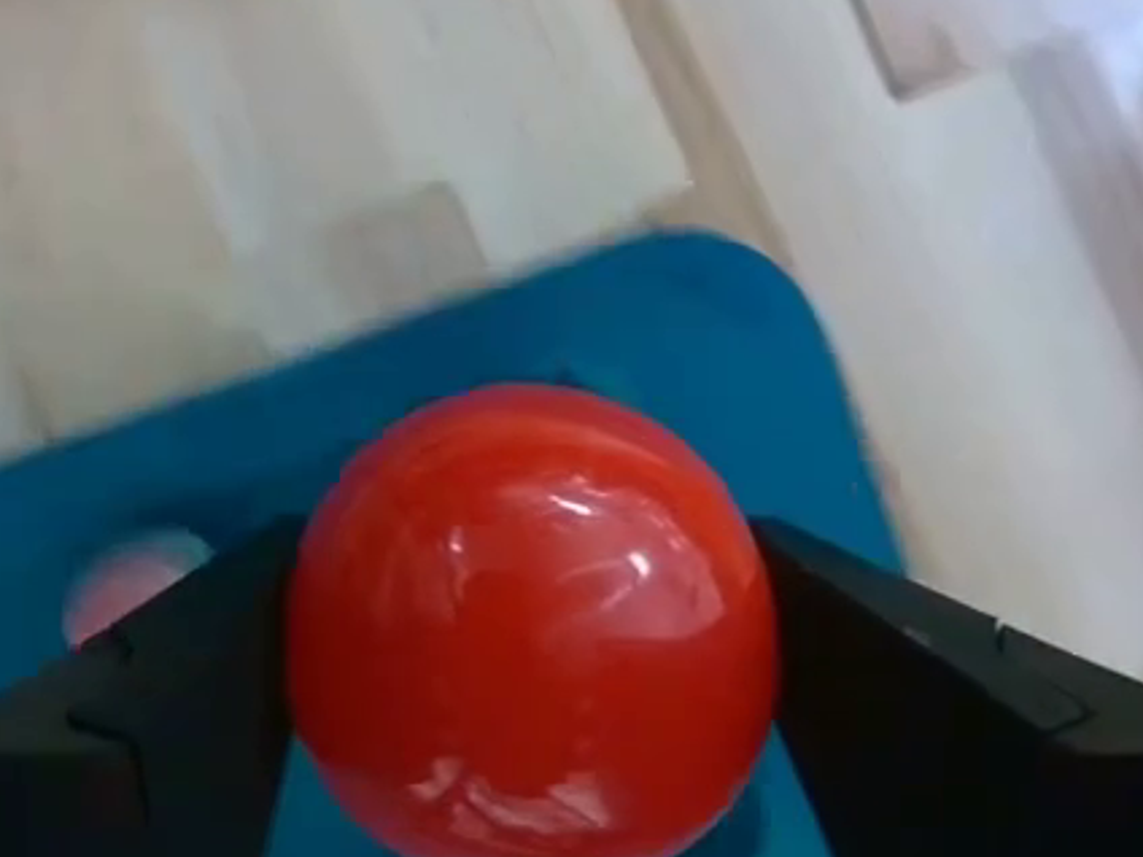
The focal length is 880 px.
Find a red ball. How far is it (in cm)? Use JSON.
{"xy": [532, 610], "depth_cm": 7.9}
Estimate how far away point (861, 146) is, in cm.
17.2
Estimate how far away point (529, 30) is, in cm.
17.0
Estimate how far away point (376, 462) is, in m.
0.087
